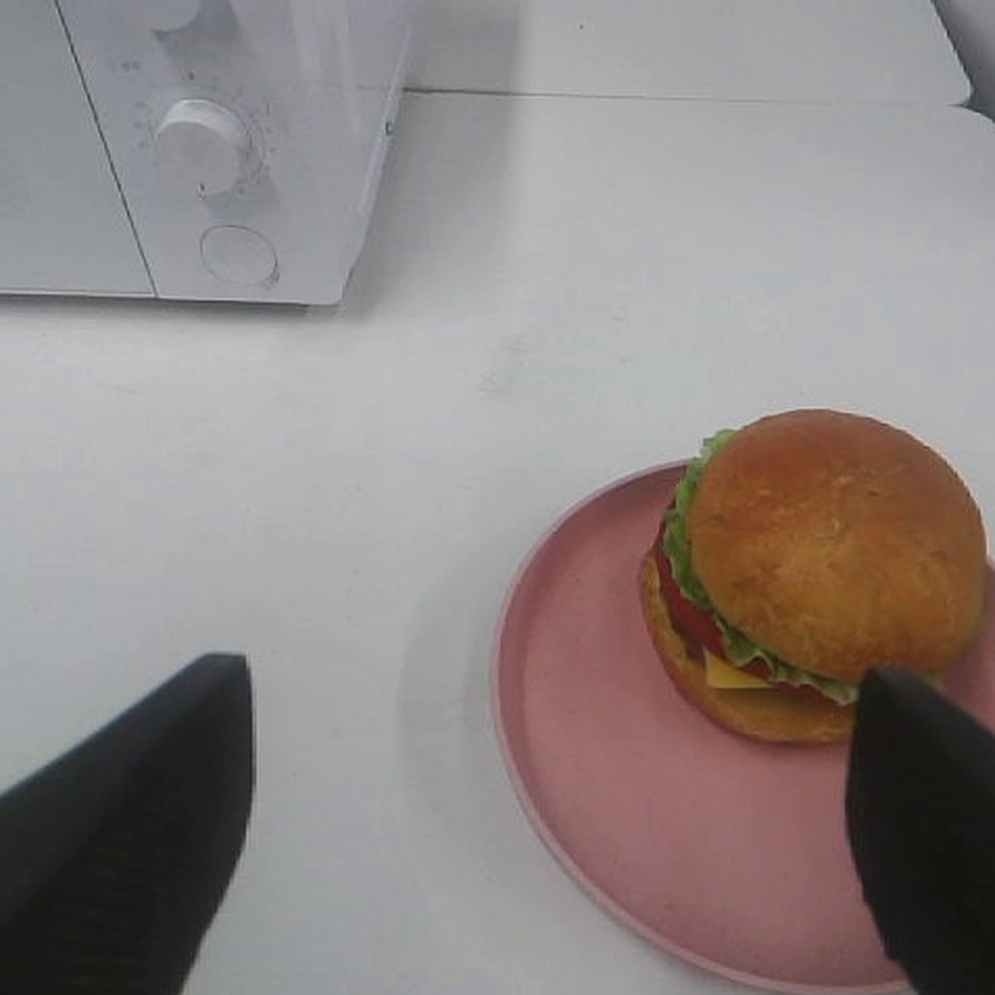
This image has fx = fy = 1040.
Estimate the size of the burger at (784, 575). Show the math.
True size ≈ 11.8 cm
Edge pixels: (641, 575), (985, 575)
Size in the image = 985 - 641 = 344 px
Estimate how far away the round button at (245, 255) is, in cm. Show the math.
True size ≈ 3.4 cm
Edge pixels: (203, 255), (274, 255)
Size in the image = 274 - 203 = 71 px
Distance = focal length * true size / size in the image = 1040 * 3.4 / 71 = 49.8 cm
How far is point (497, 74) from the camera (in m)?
0.698
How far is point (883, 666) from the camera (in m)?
0.316
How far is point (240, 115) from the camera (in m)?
0.444
